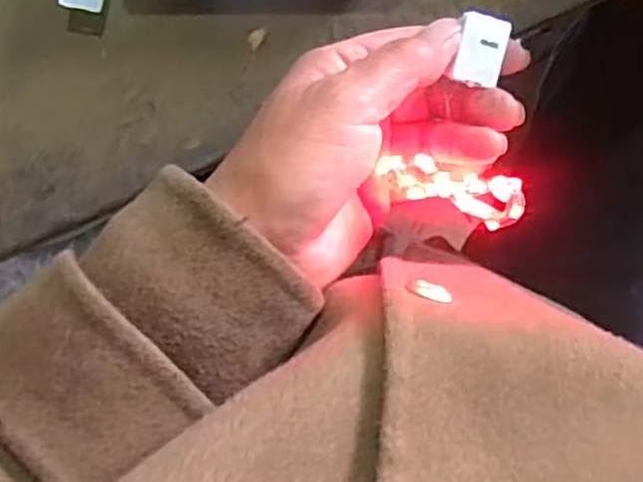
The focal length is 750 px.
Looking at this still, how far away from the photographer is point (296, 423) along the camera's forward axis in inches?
8.12

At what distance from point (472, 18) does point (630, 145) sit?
18.5 cm

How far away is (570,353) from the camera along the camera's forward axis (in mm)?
224

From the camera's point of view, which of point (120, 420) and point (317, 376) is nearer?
point (317, 376)

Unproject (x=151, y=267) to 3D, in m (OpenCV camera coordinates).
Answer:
(-0.055, 0.008, 0.250)

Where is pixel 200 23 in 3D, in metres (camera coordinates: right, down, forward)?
(-0.057, -0.104, 0.350)

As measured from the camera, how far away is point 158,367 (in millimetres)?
249

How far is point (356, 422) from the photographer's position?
213 mm

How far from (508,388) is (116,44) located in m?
0.244

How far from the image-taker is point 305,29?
1.130ft

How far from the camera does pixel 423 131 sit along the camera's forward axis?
305mm

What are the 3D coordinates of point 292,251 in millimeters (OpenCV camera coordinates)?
(-10, 3, 263)

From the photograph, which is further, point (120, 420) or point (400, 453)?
point (120, 420)

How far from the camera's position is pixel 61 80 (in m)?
0.355

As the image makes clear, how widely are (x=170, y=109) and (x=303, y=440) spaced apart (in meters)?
0.202

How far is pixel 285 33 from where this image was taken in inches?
13.61

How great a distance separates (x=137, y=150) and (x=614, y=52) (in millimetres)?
271

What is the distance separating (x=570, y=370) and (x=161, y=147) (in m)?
0.218

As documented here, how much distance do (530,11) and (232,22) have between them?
0.455ft

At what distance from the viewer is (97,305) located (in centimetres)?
24.7
